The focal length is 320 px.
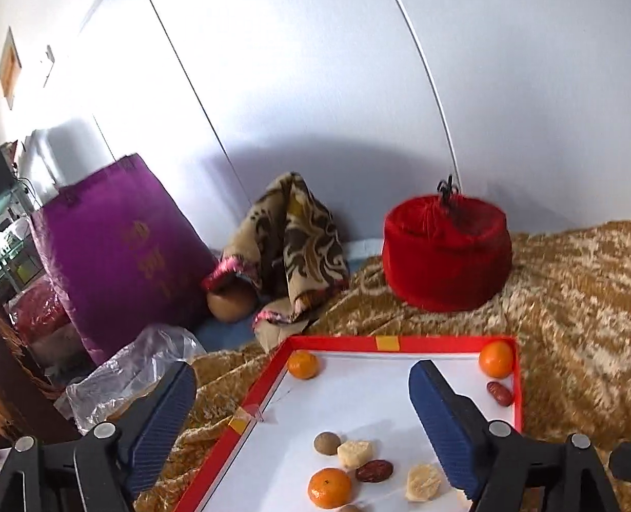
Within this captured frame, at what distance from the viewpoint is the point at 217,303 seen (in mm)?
483

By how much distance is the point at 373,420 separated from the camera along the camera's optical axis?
10.14 inches

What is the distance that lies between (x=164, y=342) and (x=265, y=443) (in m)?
0.216

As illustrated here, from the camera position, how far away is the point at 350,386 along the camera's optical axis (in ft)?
0.995

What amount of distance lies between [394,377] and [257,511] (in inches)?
7.29

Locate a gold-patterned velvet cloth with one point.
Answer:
(590, 322)

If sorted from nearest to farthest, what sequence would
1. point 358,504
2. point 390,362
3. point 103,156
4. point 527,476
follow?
point 527,476 → point 358,504 → point 390,362 → point 103,156

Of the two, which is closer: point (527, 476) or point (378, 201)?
point (527, 476)

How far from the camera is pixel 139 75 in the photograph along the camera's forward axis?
0.520m

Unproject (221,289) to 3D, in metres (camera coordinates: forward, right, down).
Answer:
(0.482, -0.148, 0.052)

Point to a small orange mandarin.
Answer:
(329, 487)

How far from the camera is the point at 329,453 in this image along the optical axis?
228mm

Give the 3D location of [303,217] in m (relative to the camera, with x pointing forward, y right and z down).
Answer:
(0.444, -0.016, -0.054)

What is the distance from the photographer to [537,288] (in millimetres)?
305

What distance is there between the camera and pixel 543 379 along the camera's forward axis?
0.711 feet

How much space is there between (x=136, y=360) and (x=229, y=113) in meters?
0.431

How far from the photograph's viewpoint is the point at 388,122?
1.359 ft

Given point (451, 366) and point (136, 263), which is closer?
point (451, 366)

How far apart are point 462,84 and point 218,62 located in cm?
38.5

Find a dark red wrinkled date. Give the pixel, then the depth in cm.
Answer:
(374, 471), 19.8 cm
